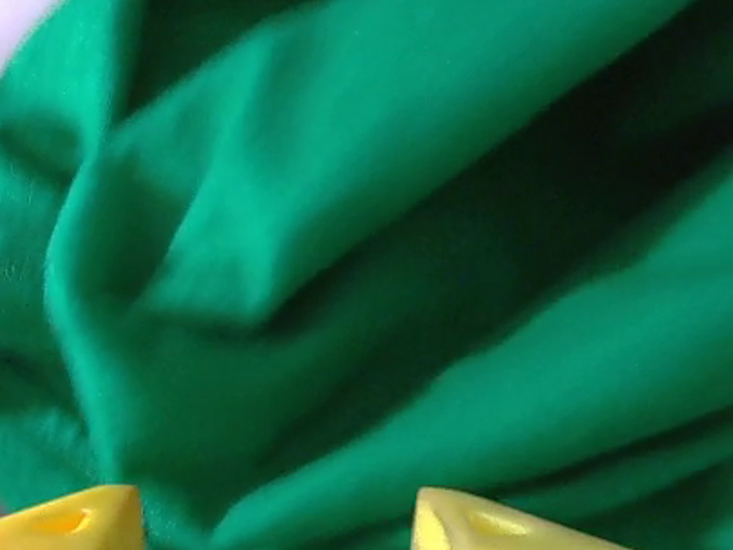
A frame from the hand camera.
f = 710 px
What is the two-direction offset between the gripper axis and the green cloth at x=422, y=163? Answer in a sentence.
For the TCP to aim directly at the green cloth, the required in-plane correction is 21 mm to the right and 39 mm up.
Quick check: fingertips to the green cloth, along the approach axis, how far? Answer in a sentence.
Depth-wise, along the approach, the green cloth lies in front of the fingers by 31 mm.
